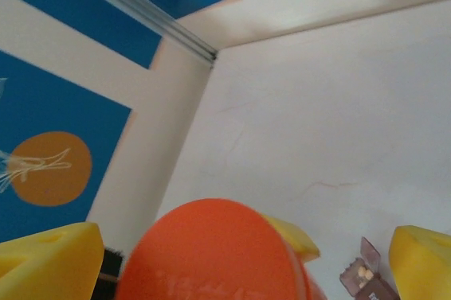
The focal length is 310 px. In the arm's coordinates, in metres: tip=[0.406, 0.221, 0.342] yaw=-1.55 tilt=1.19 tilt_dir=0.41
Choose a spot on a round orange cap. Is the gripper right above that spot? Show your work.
Round orange cap: pixel (208, 262)
Where the gripper would land: (245, 239)
Error right in the picture ≈ 0.003 m
Error up in the picture ≈ -0.009 m
Picture right, in the arm's axes = (cos(yaw), sin(yaw)) = (cos(-1.55), sin(-1.55)) = (0.021, -1.000)
Picture up, in the arm's axes = (-sin(yaw), cos(yaw)) = (1.000, 0.021)
Move = error right · picture right + error up · picture up = 0.003 · (0.021, -1.000) + (-0.009) · (1.000, 0.021) = (-0.009, -0.003) m
Goal = tip + move = (0.406, 0.221) + (-0.009, -0.003) = (0.397, 0.218) m
Length of the move = √((-0.009)² + (-0.003)²) = 0.009 m
Lined up (within 0.02 m)? 0.009 < 0.02, so yes
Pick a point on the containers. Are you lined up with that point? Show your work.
Containers: pixel (370, 286)
Where the gripper would land: (245, 239)
Error right in the picture ≈ -0.095 m (as if seen from straight overhead; perspective puts the point's pixel right of the landing spot)
Error up in the picture ≈ 0.014 m (as if seen from straight overhead; perspective puts the point's pixel below the landing spot)
Picture right, in the arm's axes = (cos(yaw), sin(yaw)) = (cos(-1.55), sin(-1.55)) = (0.021, -1.000)
Picture up, in the arm's axes = (-sin(yaw), cos(yaw)) = (1.000, 0.021)
Move = error right · picture right + error up · picture up = -0.095 · (0.021, -1.000) + 0.014 · (1.000, 0.021) = (0.012, 0.095) m
Goal = tip + move = (0.406, 0.221) + (0.012, 0.095) = (0.418, 0.316) m
Length of the move = √(0.012² + 0.095²) = 0.096 m
Lined up (within 0.02 m)? 0.096 ≥ 0.02, so no
